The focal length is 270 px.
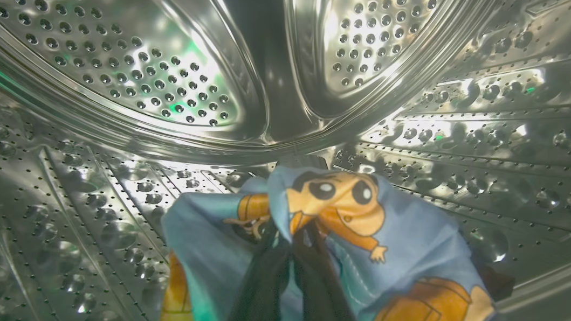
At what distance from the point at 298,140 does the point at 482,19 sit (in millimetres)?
207

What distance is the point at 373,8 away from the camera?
23.6 cm

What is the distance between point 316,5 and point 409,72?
116 mm

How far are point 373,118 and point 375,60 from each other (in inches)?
2.36

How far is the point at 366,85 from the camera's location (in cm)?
28.0

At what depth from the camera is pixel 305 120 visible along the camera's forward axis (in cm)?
30.1

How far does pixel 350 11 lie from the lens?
0.234 metres

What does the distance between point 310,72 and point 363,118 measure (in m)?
0.081

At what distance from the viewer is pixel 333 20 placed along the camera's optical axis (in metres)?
0.234

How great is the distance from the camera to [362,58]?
263 mm

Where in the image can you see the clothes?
[412, 240]

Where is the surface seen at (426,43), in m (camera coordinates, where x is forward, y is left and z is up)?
(0.246, -0.135, 0.112)

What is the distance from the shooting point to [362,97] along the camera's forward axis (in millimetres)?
288

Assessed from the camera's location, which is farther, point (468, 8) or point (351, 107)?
point (351, 107)

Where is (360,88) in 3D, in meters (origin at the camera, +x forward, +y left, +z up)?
(0.283, -0.081, 0.078)

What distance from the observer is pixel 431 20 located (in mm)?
235
